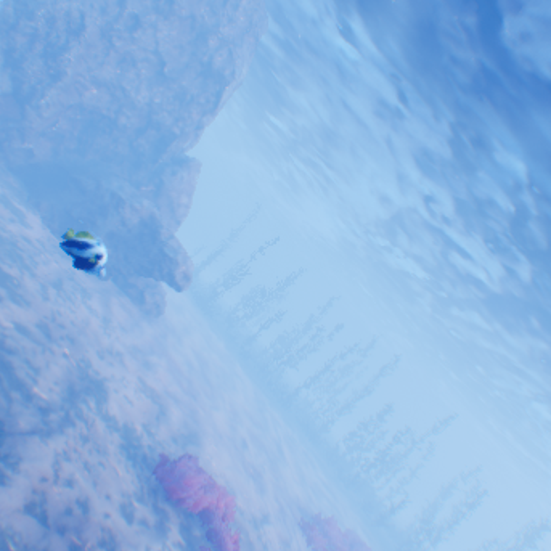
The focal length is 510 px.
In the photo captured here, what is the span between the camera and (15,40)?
55.8 ft

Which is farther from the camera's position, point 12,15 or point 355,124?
point 355,124

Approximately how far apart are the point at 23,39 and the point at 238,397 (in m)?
17.6

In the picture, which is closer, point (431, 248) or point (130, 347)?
point (130, 347)

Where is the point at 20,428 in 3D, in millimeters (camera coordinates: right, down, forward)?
(-4277, 2524, 8790)

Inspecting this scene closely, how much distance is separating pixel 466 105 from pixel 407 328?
40.3 metres

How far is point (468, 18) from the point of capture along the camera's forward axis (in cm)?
1244

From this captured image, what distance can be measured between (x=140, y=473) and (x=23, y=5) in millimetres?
15247

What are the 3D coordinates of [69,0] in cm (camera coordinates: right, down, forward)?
(-707, -948, 1719)

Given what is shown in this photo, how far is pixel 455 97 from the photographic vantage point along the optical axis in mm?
15432

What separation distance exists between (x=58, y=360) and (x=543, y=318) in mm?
19556

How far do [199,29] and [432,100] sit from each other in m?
10.3

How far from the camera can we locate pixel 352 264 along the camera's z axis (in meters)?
52.8

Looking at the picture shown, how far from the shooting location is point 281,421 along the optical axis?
103ft

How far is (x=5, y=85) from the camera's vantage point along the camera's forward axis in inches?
684

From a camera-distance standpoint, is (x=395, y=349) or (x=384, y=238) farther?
(x=395, y=349)

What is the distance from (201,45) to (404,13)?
968 centimetres

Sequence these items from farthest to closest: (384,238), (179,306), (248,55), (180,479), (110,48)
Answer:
(384,238), (179,306), (248,55), (110,48), (180,479)

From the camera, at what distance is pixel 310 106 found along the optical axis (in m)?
27.5

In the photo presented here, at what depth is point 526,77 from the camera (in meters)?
12.3

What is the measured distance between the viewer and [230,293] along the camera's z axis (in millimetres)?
73410

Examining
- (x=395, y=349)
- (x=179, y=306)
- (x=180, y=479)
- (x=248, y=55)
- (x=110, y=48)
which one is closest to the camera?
(x=180, y=479)

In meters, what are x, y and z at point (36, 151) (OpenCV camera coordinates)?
(-9.14, -4.78, 19.44)
